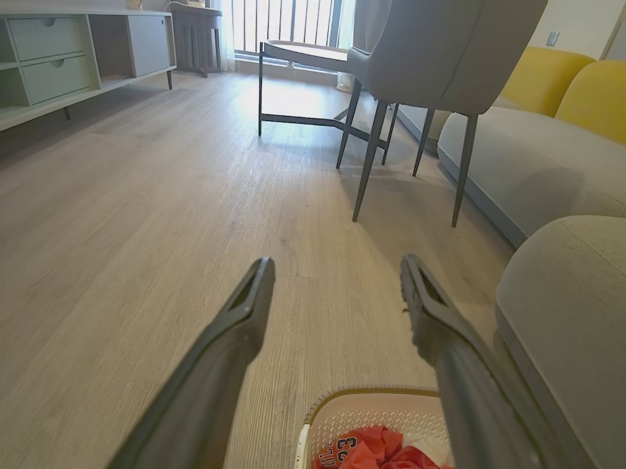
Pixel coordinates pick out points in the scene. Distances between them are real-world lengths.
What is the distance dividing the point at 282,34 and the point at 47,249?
3466mm

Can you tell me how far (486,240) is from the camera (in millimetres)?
1103

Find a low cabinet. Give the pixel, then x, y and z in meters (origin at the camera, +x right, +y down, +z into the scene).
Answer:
[27, 65], at (-1.070, -0.635, 1.224)

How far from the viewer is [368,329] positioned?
2.418ft

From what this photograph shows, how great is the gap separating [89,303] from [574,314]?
3.180 feet

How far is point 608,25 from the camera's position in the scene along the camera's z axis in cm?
165.5

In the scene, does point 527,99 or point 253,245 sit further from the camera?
point 527,99

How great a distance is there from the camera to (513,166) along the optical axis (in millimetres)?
1044

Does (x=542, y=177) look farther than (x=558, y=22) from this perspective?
No

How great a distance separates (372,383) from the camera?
2.046ft

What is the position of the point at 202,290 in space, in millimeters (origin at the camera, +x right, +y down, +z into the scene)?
(-270, 137, 816)

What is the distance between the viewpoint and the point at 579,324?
1.506 ft

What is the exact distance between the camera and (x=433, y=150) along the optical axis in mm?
1821

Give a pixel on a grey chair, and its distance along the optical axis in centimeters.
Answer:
(445, 53), 81.2 centimeters

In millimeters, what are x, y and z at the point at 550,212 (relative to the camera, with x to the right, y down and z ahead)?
(696, -64, 859)

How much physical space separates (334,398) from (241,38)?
4017 millimetres

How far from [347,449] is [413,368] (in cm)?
24.8

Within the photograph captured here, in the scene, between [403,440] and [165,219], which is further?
[165,219]

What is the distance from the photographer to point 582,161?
837 millimetres
